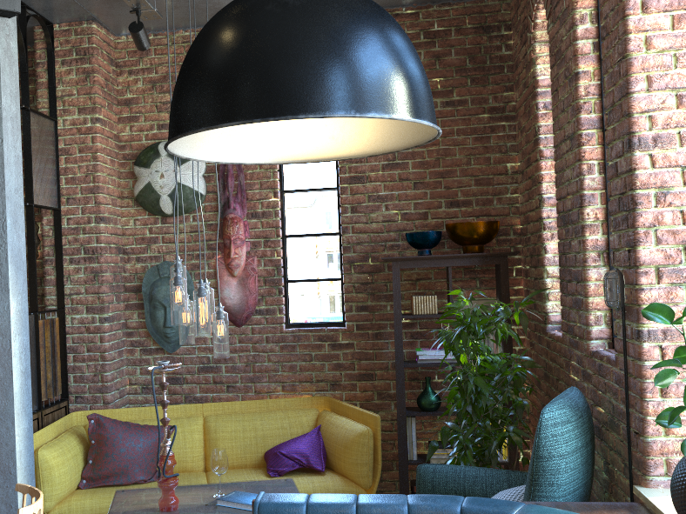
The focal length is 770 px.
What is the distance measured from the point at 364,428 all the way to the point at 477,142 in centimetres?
199

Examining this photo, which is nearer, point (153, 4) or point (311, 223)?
point (153, 4)

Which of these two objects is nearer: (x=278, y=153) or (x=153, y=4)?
(x=278, y=153)

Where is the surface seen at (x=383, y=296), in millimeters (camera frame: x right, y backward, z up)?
(262, -5132, -259)

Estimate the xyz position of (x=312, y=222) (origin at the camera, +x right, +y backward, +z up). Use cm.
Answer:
(-21, -530, 24)

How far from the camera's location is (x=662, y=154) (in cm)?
275

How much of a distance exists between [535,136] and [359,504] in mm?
2583

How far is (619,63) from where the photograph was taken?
9.35ft

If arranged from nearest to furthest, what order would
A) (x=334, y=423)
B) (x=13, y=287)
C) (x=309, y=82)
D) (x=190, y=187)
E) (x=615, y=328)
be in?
(x=309, y=82)
(x=615, y=328)
(x=13, y=287)
(x=334, y=423)
(x=190, y=187)

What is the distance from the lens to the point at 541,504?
268cm

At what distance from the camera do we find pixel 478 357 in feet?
13.8

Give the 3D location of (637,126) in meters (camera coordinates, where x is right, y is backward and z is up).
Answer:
(1.00, -2.76, 0.45)

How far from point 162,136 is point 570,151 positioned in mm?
2797

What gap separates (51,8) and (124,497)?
300 centimetres

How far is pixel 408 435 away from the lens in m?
4.83

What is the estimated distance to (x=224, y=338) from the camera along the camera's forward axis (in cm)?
365

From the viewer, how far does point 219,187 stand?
5141 millimetres

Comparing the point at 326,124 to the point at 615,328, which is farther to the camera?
the point at 615,328

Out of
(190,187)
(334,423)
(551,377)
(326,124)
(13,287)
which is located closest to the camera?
(326,124)

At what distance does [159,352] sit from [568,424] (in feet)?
10.3

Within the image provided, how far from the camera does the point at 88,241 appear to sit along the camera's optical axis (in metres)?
4.89

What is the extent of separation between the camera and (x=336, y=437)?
462 centimetres

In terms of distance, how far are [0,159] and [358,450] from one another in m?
2.53
